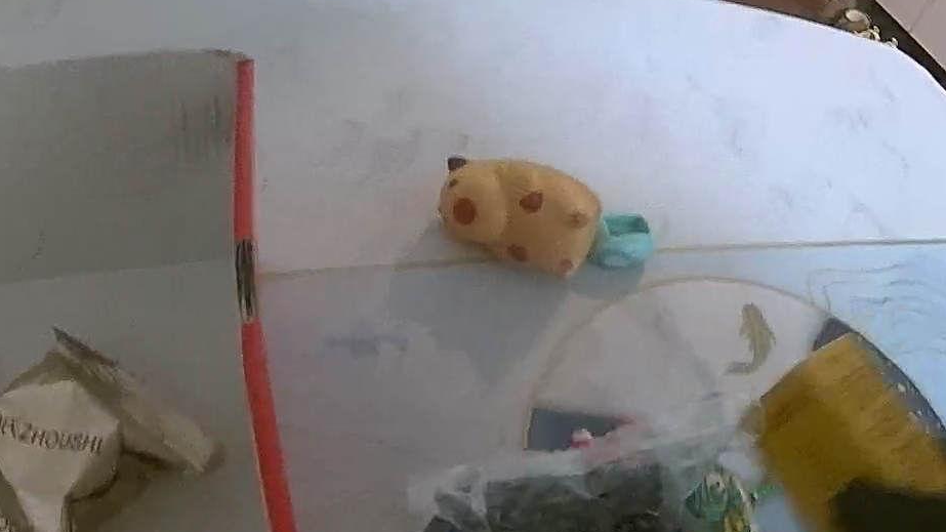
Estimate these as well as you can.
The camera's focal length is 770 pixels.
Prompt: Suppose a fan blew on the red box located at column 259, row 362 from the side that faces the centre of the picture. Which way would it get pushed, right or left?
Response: left

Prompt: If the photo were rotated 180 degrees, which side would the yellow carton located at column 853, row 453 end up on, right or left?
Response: left

